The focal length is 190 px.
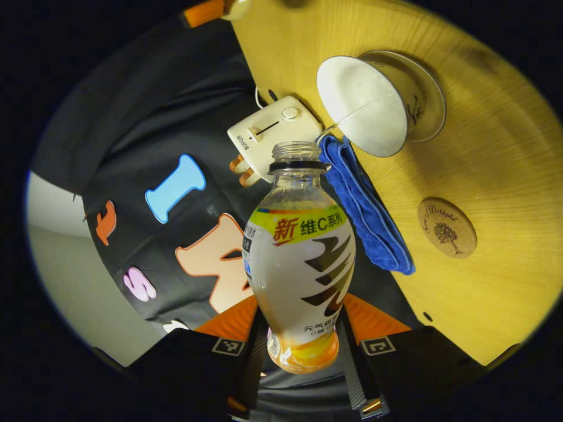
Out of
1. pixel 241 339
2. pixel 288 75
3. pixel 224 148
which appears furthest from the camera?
pixel 224 148

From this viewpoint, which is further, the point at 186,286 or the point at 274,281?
the point at 186,286

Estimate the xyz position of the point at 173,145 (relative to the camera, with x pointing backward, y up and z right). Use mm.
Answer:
(-642, 303, -453)

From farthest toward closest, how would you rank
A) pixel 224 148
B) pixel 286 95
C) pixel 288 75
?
1. pixel 224 148
2. pixel 286 95
3. pixel 288 75

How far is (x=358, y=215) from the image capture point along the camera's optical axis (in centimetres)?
39.9

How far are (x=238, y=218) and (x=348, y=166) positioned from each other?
0.475m

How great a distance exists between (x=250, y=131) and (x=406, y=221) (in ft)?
1.167

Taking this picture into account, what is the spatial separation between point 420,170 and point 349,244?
0.168 m

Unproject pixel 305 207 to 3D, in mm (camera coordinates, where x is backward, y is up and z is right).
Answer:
(-92, 2, 12)

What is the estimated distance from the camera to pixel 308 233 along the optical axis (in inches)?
3.33

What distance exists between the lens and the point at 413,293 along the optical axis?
1.458 feet

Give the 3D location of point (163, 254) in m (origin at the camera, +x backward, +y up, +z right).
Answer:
(-0.693, -0.209, -0.526)

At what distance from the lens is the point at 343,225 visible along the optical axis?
0.309 feet

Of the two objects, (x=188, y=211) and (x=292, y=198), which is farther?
(x=188, y=211)

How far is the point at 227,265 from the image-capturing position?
2.155 ft

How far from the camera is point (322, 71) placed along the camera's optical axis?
11.8cm

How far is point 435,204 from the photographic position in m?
0.176

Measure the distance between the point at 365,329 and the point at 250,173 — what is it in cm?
47.5

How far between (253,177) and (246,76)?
23.04 inches

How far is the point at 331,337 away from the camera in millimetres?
102

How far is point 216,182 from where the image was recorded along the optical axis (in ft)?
2.241

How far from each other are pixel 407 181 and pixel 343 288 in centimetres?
20.7

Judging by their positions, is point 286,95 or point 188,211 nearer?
point 286,95
